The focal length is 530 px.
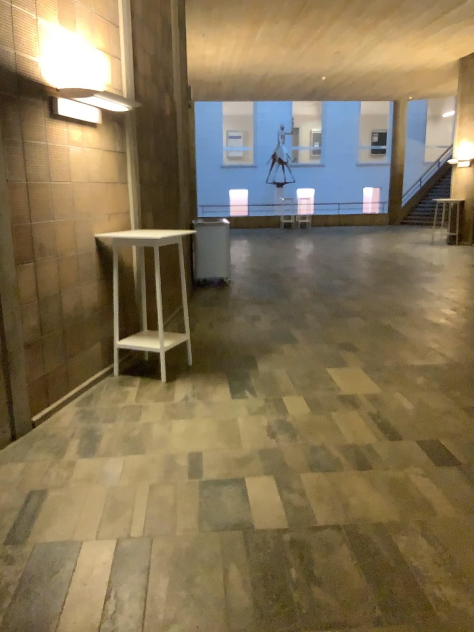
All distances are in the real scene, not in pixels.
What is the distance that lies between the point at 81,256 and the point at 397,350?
9.49 feet

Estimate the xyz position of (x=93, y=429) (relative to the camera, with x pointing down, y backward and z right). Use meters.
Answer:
(0.77, -3.41, -0.91)

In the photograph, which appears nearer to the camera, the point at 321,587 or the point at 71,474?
the point at 321,587

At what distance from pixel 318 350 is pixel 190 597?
3144 mm

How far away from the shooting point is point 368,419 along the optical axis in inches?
138

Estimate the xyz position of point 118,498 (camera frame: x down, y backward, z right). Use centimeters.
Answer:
(94, -265, -58)

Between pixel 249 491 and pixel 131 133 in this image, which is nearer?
pixel 249 491

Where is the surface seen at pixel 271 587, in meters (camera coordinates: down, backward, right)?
(1.08, -2.06, 0.14)

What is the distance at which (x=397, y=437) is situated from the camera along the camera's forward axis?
3.26 metres

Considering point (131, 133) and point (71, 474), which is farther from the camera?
point (131, 133)

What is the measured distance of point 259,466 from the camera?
116 inches

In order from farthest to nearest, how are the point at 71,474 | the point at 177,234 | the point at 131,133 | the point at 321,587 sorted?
the point at 131,133 → the point at 177,234 → the point at 71,474 → the point at 321,587

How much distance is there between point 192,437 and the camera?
331 centimetres

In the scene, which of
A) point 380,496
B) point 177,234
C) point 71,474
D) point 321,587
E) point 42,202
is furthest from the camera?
point 177,234

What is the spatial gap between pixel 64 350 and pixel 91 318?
44 cm

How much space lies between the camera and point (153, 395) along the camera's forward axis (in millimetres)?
3984

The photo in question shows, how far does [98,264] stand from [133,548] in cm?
249

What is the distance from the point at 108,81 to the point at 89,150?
0.70 meters

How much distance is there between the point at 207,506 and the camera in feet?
8.48

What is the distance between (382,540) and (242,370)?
229cm

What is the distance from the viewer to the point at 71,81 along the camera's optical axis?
3.71 metres

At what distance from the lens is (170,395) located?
3.98 meters

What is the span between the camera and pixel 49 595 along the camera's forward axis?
2.03 m
